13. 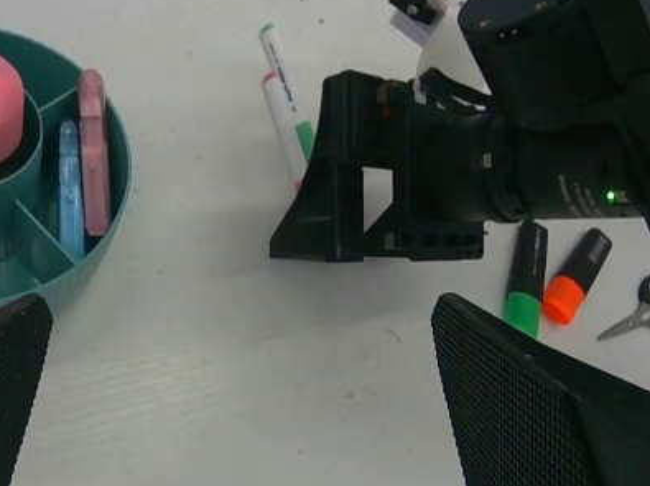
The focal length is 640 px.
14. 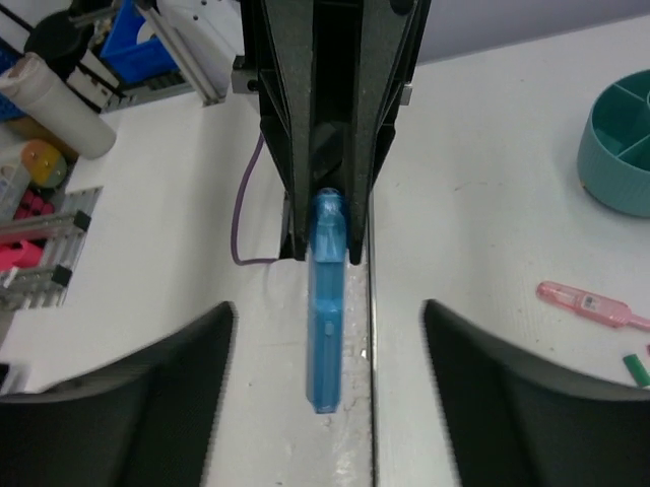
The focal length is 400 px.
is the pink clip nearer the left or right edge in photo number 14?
right

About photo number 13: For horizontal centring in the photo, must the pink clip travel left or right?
right

